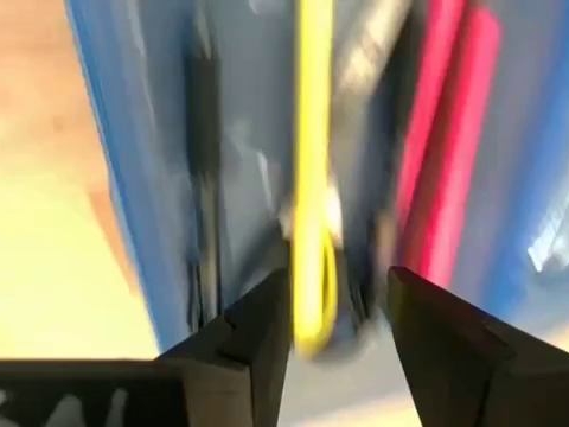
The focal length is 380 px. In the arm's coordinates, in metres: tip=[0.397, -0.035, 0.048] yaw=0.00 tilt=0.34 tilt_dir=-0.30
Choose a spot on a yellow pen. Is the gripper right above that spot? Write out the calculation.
Yellow pen: at (314, 178)
Going straight down, the gripper lands at: (306, 234)
Gap right in the image ≈ 0.003 m
Gap up in the image ≈ 0.020 m
Image right, in the arm's axes = (cos(yaw), sin(yaw)) = (cos(0.00), sin(0.00)) = (1.000, 0.000)
Image up, in the arm's axes = (-sin(yaw), cos(yaw)) = (0.000, 1.000)
Move = gap right · image right + gap up · image up = 0.003 · (1.000, 0.000) + 0.020 · (0.000, 1.000) = (0.003, 0.020) m
Goal = tip + move = (0.397, -0.035) + (0.003, 0.020) = (0.400, -0.015) m
Length of the move = √(0.003² + 0.020²) = 0.02022 m
Lined up (within 0.02 m)? 0.02022 ≥ 0.02, so no
